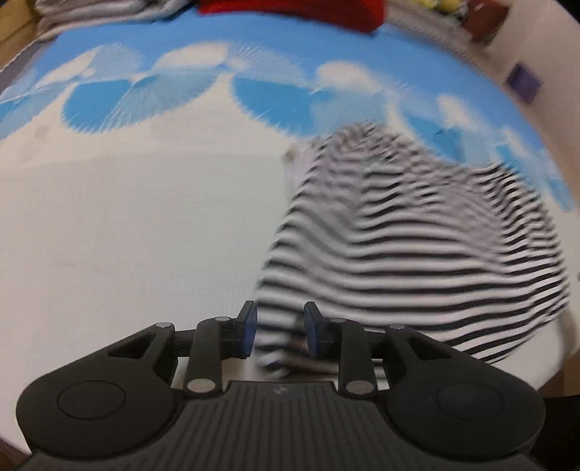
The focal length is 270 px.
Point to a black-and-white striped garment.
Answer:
[417, 235]

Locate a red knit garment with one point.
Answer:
(307, 10)

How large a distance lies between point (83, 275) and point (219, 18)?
698 millimetres

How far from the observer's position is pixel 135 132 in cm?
28.9

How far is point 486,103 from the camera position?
613mm

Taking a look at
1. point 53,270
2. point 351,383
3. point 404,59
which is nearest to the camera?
point 351,383

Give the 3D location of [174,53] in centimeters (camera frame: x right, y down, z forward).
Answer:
(-21.3, -37.3, 39.5)

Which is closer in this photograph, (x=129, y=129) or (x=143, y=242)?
(x=143, y=242)

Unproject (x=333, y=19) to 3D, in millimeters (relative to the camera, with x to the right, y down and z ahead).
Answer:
(151, -680, 594)

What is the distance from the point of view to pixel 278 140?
32.0 centimetres

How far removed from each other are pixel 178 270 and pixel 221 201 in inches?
3.25

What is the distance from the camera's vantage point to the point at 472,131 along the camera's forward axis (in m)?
0.47

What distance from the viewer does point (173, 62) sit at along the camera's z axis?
379 millimetres

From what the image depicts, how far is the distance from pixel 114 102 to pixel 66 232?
0.23 metres

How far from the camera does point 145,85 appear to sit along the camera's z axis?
336 mm

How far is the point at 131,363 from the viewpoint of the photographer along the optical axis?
0.212 ft

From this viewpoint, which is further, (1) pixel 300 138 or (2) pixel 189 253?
(1) pixel 300 138

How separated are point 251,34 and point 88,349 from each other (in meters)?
0.66

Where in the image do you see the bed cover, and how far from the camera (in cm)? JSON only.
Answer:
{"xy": [127, 235], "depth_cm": 22.9}

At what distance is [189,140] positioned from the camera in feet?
0.97
